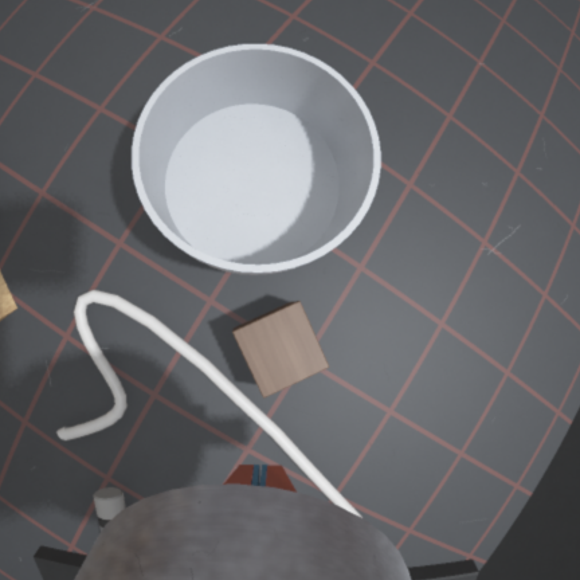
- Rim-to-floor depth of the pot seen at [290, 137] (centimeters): 5
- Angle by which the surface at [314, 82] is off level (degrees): 88
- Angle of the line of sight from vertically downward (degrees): 8
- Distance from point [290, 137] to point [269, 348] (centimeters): 12
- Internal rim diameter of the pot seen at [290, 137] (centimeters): 10
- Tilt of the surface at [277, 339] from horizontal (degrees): 0
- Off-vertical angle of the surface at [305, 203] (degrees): 90
